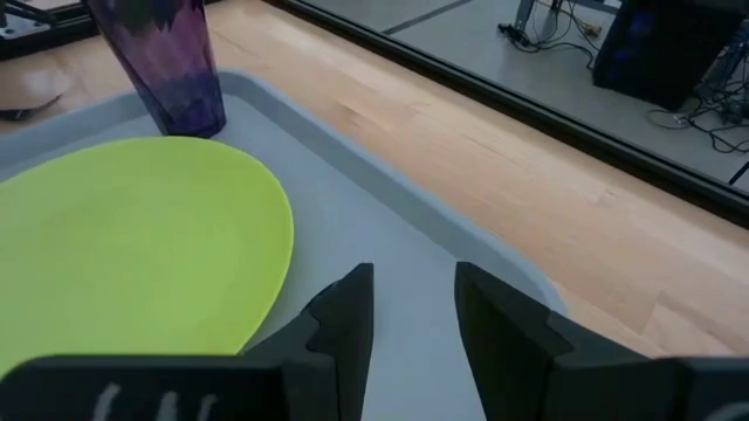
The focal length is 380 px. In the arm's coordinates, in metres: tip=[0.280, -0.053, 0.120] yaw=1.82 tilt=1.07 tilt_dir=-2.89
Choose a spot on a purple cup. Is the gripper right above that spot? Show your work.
Purple cup: at (155, 29)
Spot straight below the gripper: (396, 403)
Offset right in the picture ≈ -0.175 m
Offset up in the picture ≈ 0.226 m
Picture right, in the arm's axes = (cos(yaw), sin(yaw)) = (cos(1.82), sin(1.82)) = (-0.247, 0.969)
Picture up, in the arm's axes = (-sin(yaw), cos(yaw)) = (-0.969, -0.247)
Move = offset right * picture right + offset up * picture up = -0.175 * (-0.247, 0.969) + 0.226 * (-0.969, -0.247) = (-0.176, -0.225) m
New position = tip + move = (0.280, -0.053) + (-0.176, -0.225) = (0.104, -0.278) m
Length of the move = sqrt((-0.176)^2 + (-0.225)^2) = 0.286 m
Lined up (within 0.02 m)? 0.286 >= 0.02, so no
